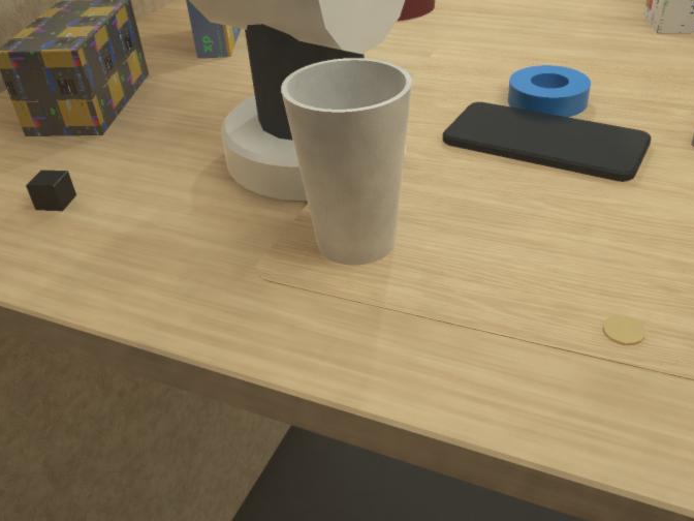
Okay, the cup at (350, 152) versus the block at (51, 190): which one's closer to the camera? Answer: The cup.
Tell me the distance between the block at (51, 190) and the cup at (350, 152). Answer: 0.244 m.
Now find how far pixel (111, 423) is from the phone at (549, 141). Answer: 0.713 m.
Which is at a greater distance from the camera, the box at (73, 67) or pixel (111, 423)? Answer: Pixel (111, 423).
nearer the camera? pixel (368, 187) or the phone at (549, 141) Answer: Pixel (368, 187).
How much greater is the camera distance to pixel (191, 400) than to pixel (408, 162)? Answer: 0.603 m.
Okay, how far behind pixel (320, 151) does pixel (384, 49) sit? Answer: 0.341 m.
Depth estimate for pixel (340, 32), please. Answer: 0.426 m.
